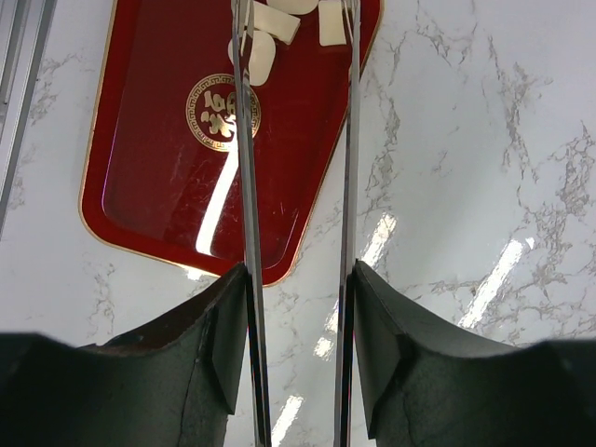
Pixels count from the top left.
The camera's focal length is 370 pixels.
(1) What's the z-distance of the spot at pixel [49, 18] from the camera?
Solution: 25.4 cm.
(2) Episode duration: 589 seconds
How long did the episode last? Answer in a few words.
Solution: 589 seconds
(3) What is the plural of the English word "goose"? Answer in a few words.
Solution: Geese
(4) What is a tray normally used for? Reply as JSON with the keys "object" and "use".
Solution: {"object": "tray", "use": "holding and carrying items"}
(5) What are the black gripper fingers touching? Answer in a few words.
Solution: Two long, shiny metal strips
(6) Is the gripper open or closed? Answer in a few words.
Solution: Open, with a gap between fingers
